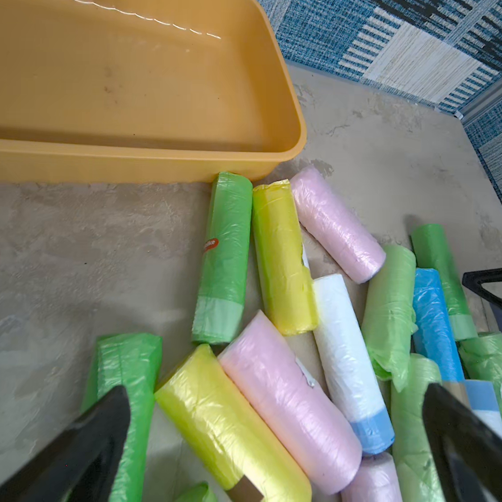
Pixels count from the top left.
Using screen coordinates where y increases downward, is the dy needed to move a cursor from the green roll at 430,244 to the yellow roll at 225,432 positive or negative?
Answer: positive
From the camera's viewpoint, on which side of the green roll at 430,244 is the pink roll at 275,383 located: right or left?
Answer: left
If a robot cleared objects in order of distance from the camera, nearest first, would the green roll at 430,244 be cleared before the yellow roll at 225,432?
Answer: no
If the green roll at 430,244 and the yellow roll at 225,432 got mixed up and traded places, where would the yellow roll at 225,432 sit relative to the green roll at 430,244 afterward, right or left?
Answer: right
